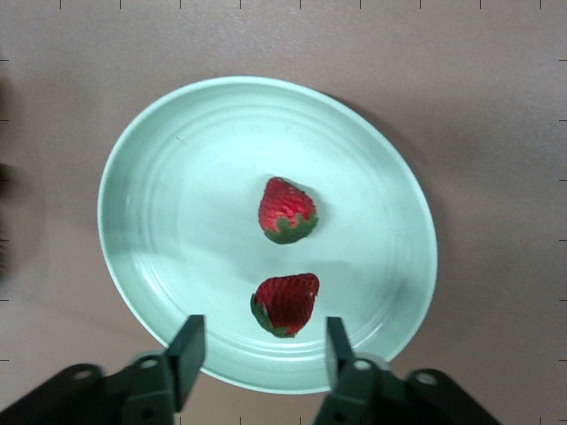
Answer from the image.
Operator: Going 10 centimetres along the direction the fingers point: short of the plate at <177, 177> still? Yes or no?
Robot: no
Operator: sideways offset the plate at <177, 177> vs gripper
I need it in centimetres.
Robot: left: 6 centimetres
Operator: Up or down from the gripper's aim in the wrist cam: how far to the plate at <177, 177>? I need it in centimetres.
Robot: up: 8 centimetres
